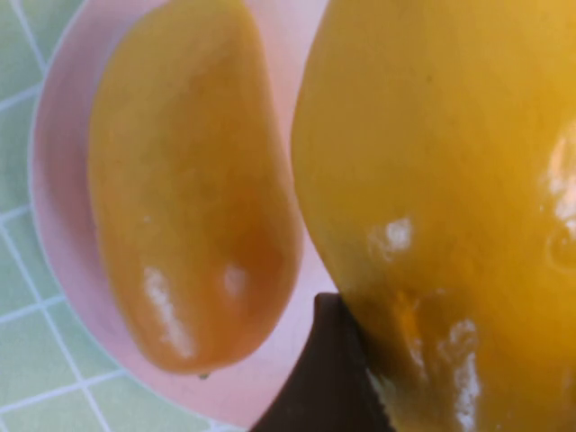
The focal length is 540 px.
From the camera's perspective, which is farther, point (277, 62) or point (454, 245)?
point (277, 62)

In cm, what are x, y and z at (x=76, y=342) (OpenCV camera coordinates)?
(-9.0, 5.2, 23.7)

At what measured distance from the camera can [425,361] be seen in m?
0.09

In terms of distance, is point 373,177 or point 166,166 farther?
point 166,166

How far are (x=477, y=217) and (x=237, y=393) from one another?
0.548 feet

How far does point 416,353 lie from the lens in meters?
0.09

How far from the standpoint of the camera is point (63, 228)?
0.681 ft

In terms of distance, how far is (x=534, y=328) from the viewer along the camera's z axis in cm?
7.7

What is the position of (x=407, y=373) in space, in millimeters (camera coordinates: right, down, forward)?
(20, 25, 91)

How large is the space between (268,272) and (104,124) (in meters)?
0.06

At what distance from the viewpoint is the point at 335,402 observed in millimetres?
71

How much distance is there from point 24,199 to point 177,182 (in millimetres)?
106

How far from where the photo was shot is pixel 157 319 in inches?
6.31

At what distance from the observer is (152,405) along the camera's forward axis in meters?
0.24

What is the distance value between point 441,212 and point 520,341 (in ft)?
0.07

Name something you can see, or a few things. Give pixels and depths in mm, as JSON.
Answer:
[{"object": "pink plate", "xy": [63, 135], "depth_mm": 200}]

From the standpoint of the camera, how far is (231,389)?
0.729ft

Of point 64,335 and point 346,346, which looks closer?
point 346,346
